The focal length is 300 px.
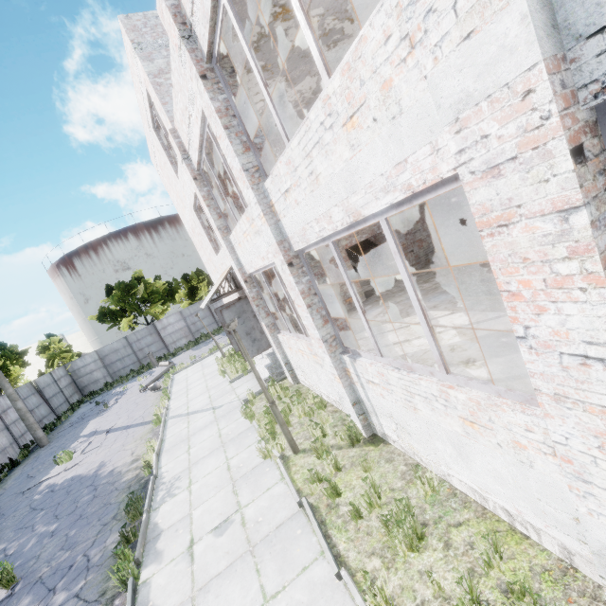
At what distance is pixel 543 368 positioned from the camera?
217 cm

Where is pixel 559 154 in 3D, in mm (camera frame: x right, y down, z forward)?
(1307, -756, 1546)

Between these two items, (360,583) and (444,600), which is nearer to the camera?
(444,600)

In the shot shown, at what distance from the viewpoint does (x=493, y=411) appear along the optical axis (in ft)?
10.1

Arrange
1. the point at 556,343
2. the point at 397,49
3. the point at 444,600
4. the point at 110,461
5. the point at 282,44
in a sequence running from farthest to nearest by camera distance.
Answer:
the point at 110,461 → the point at 282,44 → the point at 444,600 → the point at 397,49 → the point at 556,343

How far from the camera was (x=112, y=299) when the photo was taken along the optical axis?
1225 inches

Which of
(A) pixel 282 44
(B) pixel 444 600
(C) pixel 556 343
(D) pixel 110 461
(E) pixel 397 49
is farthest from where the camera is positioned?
(D) pixel 110 461

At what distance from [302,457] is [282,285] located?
398 cm

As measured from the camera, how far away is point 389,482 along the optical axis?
5.04 meters

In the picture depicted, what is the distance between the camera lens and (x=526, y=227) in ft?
6.01

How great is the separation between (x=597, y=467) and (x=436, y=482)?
116 inches

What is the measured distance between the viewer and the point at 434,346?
11.8 feet

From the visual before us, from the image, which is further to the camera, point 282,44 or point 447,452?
point 282,44

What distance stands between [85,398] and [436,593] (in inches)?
1340

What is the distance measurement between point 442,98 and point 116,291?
37784 millimetres

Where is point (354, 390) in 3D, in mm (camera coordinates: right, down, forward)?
(1058, 1796, 6215)

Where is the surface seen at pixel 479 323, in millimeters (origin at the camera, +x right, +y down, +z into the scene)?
(3633, 419, 6234)

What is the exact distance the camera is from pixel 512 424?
2936mm

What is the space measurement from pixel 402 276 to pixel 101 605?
293 inches

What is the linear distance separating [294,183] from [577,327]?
3696mm

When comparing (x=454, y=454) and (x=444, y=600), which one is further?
(x=454, y=454)

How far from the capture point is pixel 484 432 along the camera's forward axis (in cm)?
335

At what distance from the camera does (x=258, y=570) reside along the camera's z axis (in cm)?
459
